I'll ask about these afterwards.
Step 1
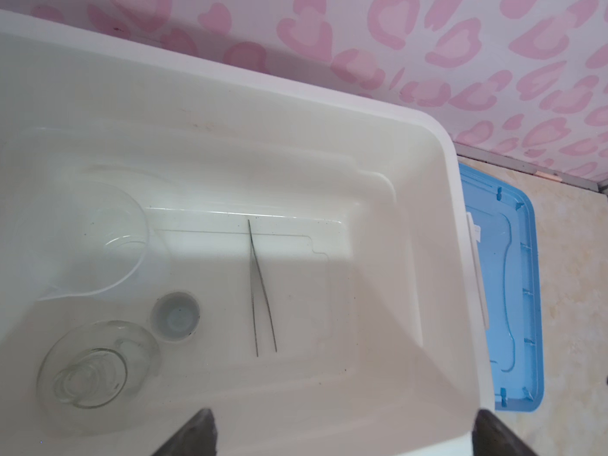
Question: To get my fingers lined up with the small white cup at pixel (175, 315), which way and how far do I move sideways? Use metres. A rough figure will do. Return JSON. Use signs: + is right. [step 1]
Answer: {"right_m": -0.15}

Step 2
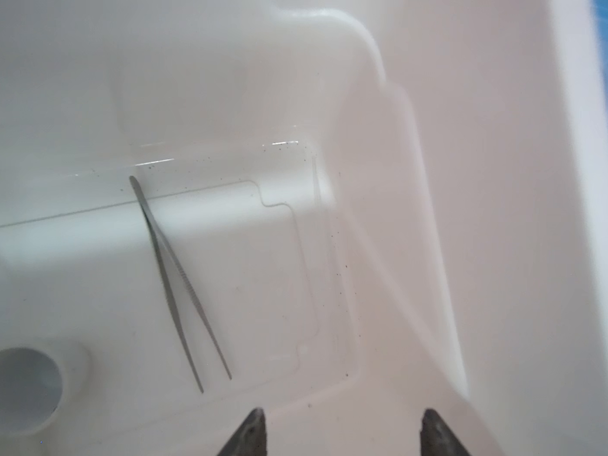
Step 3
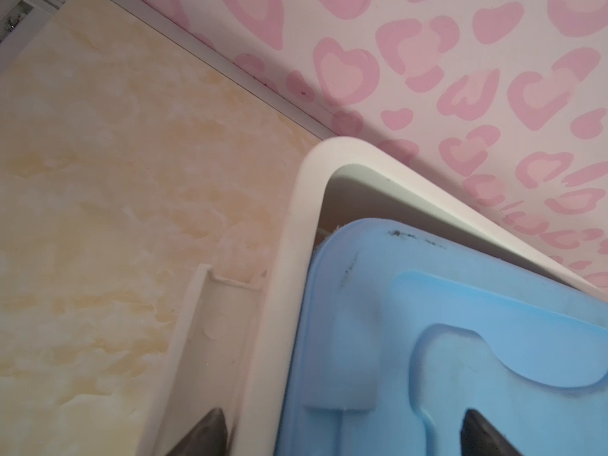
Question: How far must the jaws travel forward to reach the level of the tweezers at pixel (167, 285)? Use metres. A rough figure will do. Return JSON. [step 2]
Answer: {"value_m": 0.11}

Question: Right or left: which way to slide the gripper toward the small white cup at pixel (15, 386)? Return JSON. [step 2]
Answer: {"value": "left"}

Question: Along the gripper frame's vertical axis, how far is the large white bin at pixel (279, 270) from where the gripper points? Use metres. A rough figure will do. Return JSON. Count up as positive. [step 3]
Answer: {"up_m": 0.04}

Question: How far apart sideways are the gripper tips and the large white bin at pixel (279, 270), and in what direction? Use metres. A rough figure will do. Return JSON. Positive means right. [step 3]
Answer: {"right_m": -0.02}

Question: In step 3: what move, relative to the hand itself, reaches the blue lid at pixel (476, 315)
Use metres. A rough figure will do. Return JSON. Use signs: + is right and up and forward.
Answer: {"right_m": 0.07, "up_m": 0.00, "forward_m": 0.05}

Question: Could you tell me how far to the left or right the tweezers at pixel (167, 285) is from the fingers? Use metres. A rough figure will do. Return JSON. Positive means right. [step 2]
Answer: {"right_m": -0.11}

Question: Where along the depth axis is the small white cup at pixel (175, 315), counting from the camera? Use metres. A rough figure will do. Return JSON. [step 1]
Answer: {"value_m": 0.27}

